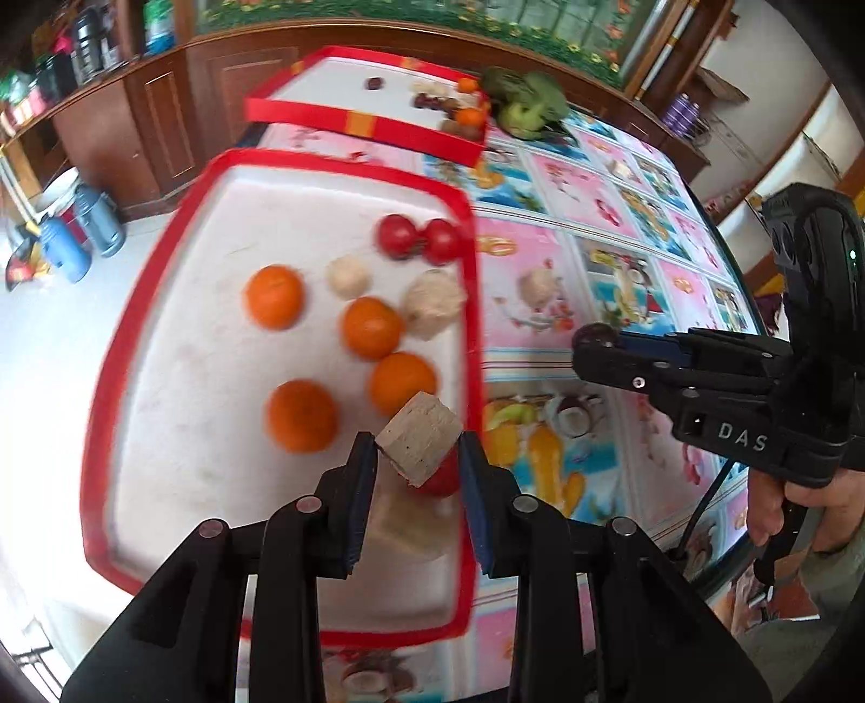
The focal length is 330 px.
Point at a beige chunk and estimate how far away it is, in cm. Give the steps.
Location: (421, 433)
Edge pixels: (394, 466), (447, 408)
Size in the image = sqrt((447 - 394)^2 + (466 - 408)^2) = 79 px
True size: about 2.7 cm
Distance = focal length * true size / size in the image = 330 * 2.7 / 79 = 11.3 cm
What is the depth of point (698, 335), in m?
0.14
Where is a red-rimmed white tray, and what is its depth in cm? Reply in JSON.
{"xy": [178, 450], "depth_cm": 14.1}
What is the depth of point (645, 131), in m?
0.99
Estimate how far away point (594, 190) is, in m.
0.35
